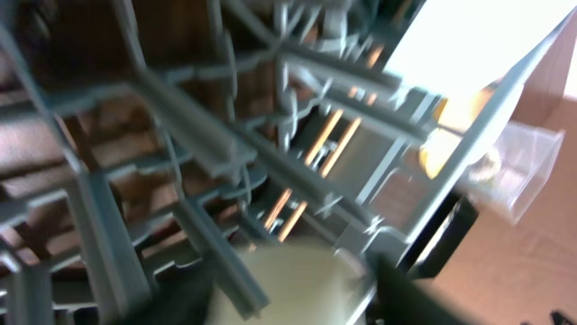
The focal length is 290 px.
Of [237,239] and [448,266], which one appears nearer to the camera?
[237,239]

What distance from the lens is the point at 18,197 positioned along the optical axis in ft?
0.42

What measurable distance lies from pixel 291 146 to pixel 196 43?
0.10 meters

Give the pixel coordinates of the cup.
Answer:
(297, 280)

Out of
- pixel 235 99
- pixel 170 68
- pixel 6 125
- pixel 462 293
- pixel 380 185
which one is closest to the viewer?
pixel 6 125

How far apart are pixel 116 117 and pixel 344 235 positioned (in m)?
0.17

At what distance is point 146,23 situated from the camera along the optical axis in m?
0.13

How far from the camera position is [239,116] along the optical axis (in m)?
0.19

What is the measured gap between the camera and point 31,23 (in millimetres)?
104

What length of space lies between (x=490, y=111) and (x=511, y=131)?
0.35 m

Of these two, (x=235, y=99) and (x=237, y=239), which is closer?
(x=235, y=99)

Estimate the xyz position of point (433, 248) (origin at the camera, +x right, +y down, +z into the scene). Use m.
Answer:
(0.344, 0.206, 0.704)

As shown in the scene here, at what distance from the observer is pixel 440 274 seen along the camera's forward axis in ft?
3.26

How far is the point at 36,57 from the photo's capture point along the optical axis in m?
0.11

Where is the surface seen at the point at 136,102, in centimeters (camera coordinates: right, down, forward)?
(-7.5, -2.9, 14.1)

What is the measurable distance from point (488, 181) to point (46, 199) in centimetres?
66.1

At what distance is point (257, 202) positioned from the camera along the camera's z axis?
226 mm

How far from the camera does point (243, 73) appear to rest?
0.17 meters
